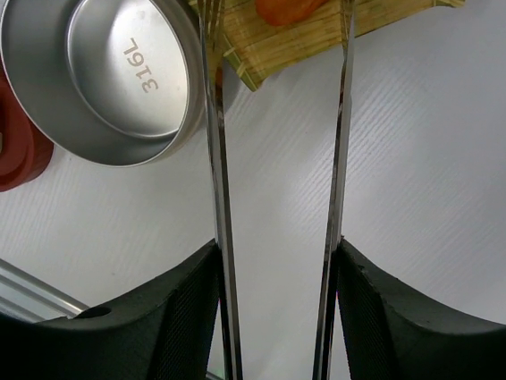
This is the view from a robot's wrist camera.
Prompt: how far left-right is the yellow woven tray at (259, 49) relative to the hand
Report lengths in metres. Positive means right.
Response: -0.011

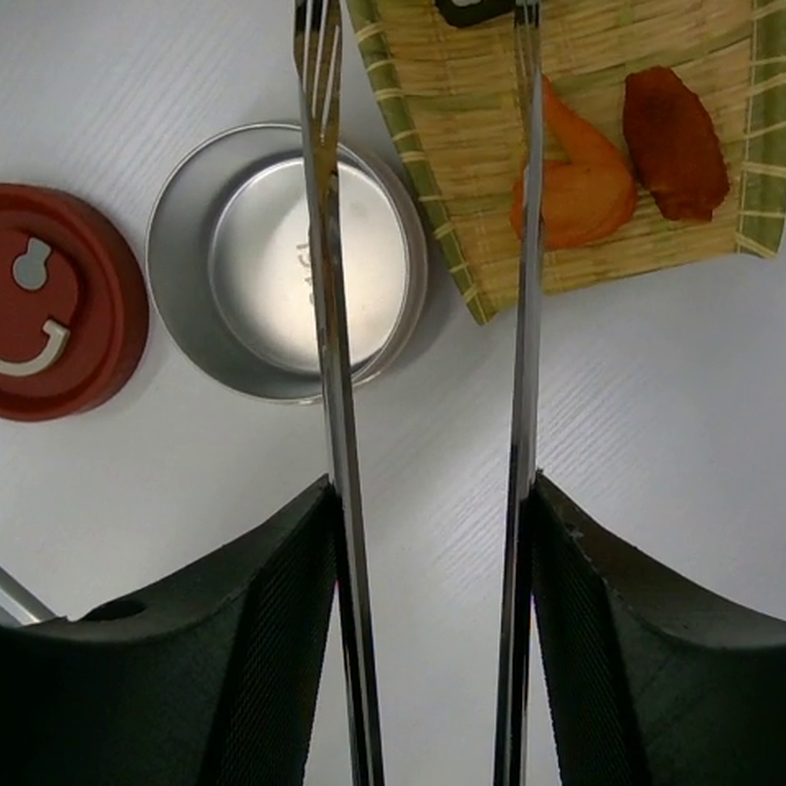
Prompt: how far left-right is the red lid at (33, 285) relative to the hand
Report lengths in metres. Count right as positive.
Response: -0.194

